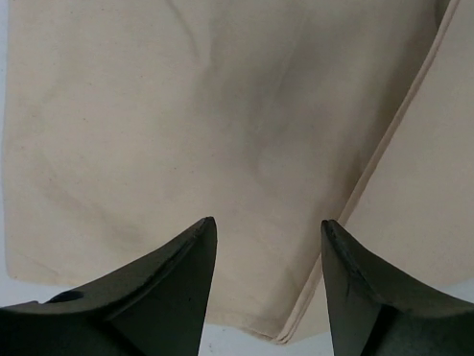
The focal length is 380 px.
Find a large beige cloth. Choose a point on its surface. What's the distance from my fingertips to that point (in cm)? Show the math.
Where the fingertips would meet: at (269, 226), depth ≈ 14.9 cm
Large beige cloth: at (189, 84), depth ≈ 21.3 cm
Forward = object depth − fingertip depth = 21.3 − 14.9 = 6.4 cm
Right of the fingertips ≈ -4.7 cm
Down from the fingertips ≈ -7.2 cm
Straight-line distance = √(forward² + right² + down²) = √(6.4² + (-4.7)² + (-7.2)²) = 10.7 cm
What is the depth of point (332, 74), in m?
0.21
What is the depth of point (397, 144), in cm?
22.8
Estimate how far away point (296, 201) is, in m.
0.24
